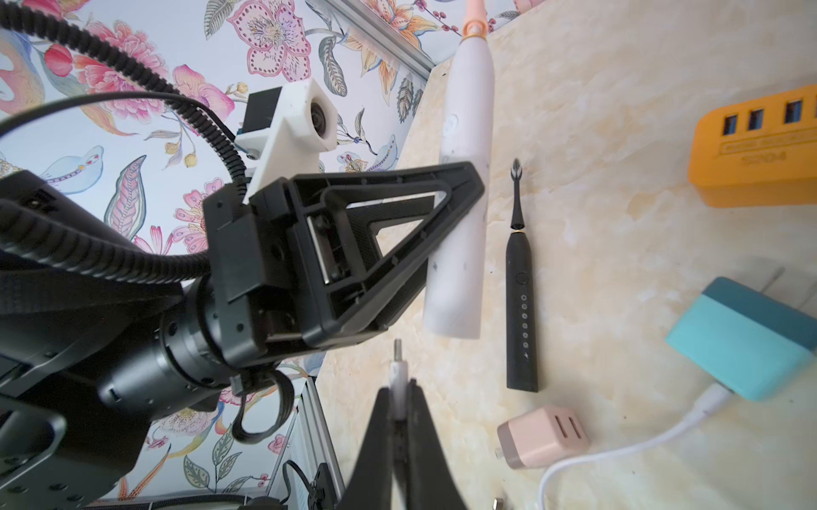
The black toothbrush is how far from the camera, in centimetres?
25.1 centimetres
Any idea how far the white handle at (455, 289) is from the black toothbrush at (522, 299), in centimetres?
16.9 centimetres
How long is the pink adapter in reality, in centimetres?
5.8 centimetres
